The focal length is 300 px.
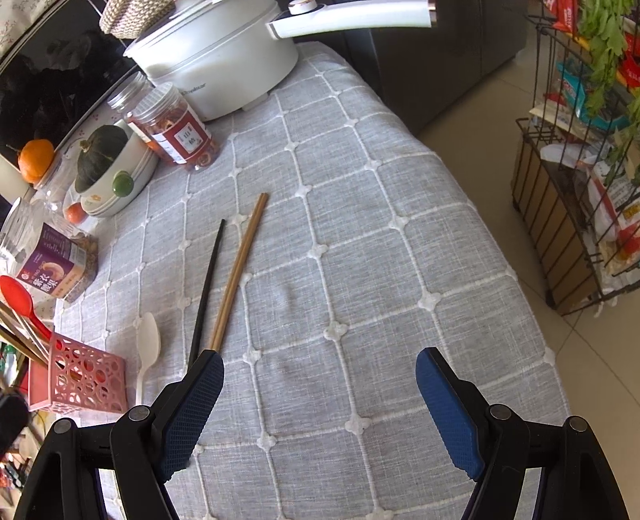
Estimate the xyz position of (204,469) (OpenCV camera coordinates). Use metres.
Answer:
(-0.101, 0.170, 0.198)

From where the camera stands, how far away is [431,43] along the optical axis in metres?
0.448

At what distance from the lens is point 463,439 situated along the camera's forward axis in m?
0.056

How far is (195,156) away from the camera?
12.98 inches

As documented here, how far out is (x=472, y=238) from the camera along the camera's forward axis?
8.37 inches

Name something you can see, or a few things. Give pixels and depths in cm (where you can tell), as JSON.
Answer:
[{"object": "red spoon", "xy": [18, 296]}, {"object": "black chopstick", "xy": [207, 288], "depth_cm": 27.0}]

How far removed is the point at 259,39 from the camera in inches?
11.64

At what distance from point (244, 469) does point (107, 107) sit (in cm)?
69.6

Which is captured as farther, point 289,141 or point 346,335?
point 289,141

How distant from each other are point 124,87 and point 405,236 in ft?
1.225

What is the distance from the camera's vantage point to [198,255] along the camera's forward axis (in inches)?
11.61

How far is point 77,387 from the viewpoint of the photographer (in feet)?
0.637

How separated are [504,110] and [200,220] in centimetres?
80.5

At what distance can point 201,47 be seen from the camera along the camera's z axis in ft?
0.870

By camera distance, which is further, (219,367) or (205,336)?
(205,336)

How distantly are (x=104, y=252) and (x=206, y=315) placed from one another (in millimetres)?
248

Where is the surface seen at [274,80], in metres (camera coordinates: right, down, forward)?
(-0.067, -0.268, 0.358)

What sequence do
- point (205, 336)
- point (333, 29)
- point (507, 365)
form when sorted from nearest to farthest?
point (507, 365)
point (205, 336)
point (333, 29)
